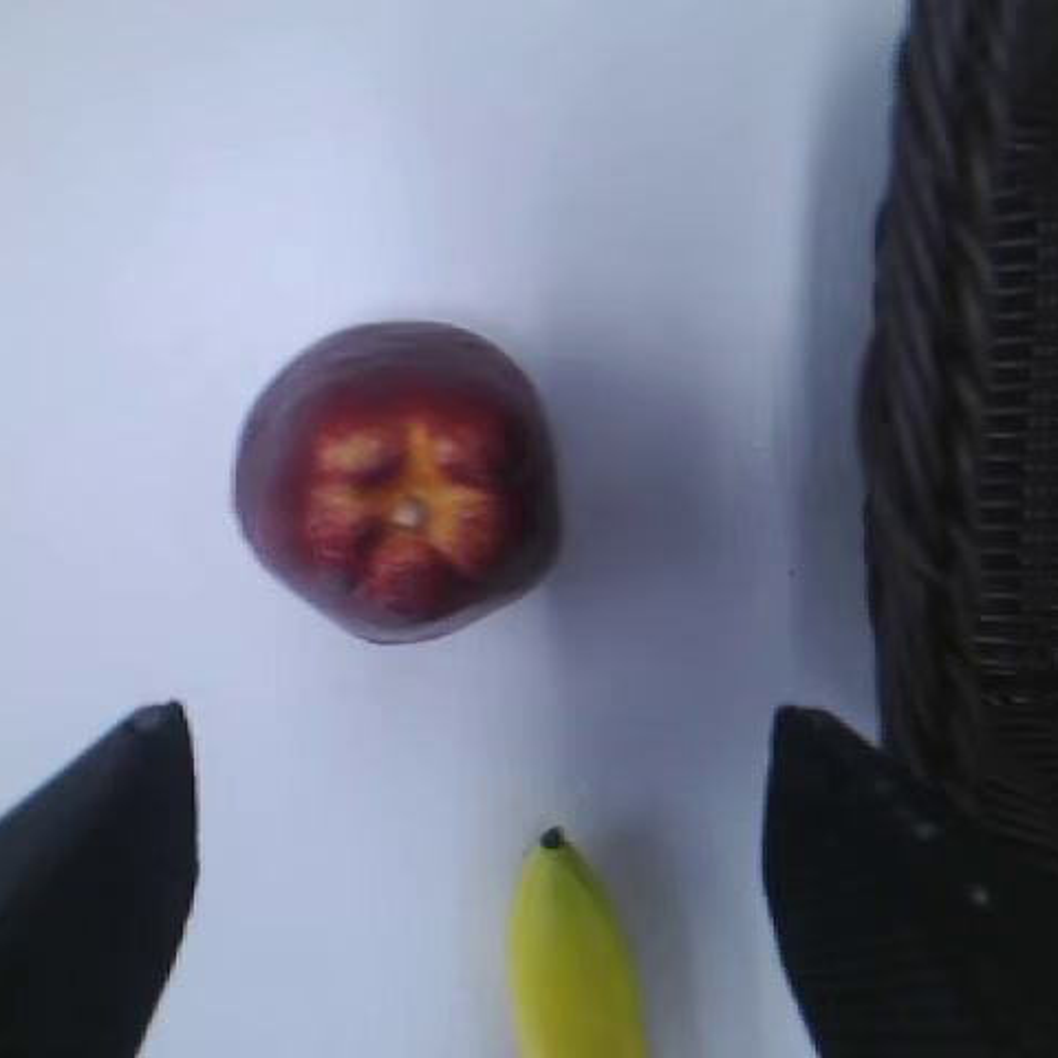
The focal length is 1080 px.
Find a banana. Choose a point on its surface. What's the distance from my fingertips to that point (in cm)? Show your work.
Where the fingertips would meet: at (478, 790), depth ≈ 12.0 cm
Banana: at (574, 959), depth ≈ 24.8 cm
Ahead = object depth − fingertip depth = 24.8 − 12.0 = 12.8 cm
Right of the fingertips ≈ 2.4 cm
Down from the fingertips ≈ 7.3 cm
Distance = √(ahead² + right² + down²) = √(12.8² + 2.4² + 7.3²) = 14.9 cm
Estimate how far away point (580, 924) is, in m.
0.247
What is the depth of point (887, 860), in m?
0.089
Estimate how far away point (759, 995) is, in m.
0.287
